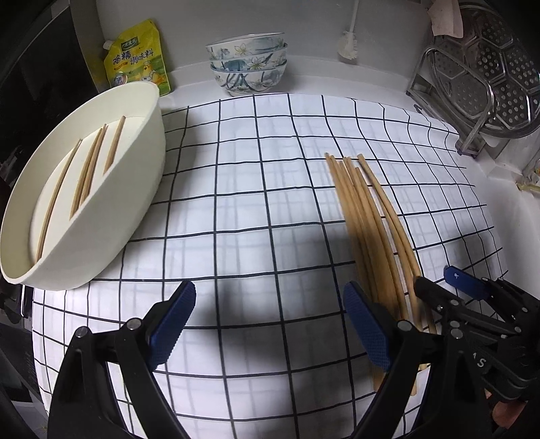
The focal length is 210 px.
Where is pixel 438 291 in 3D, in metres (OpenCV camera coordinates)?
(0.132, 0.051, 0.115)

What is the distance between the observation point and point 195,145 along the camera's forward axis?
0.222 meters

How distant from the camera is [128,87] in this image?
18.7 cm

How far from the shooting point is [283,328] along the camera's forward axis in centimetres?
13.9

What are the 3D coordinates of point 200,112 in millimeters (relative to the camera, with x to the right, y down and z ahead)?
(-94, -155, 240)

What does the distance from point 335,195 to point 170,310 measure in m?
0.171

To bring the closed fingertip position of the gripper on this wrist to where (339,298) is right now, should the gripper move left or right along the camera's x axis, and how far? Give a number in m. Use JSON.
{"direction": "right", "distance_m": 0.055}

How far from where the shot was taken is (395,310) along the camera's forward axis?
0.453 ft

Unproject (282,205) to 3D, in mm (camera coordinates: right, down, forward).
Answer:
(12, -19, 186)

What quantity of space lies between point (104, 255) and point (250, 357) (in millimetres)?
141

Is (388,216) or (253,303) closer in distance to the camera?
(253,303)

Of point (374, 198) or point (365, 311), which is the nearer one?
point (365, 311)

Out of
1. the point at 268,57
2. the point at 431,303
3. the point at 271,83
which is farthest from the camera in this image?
the point at 271,83

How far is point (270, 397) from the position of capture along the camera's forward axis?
4.42 inches

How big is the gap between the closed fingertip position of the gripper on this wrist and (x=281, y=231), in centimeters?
5.5

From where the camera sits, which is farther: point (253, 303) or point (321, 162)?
point (321, 162)

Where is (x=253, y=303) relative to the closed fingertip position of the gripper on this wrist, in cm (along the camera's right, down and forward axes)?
(-1.2, 2.3, 1.7)

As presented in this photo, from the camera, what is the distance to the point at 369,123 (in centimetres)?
24.5

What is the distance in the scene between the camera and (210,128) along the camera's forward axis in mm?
233

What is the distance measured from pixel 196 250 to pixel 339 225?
126 mm

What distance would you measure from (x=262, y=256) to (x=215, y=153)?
129 mm

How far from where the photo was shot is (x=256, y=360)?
0.127 meters

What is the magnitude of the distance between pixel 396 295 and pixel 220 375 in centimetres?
15.4

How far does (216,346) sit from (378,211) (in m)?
0.187

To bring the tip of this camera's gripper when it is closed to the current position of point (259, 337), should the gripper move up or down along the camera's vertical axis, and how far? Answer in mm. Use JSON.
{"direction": "down", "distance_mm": 46}

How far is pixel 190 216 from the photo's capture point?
17.9 centimetres

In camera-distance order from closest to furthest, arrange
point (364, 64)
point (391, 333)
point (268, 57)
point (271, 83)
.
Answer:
point (391, 333), point (268, 57), point (271, 83), point (364, 64)
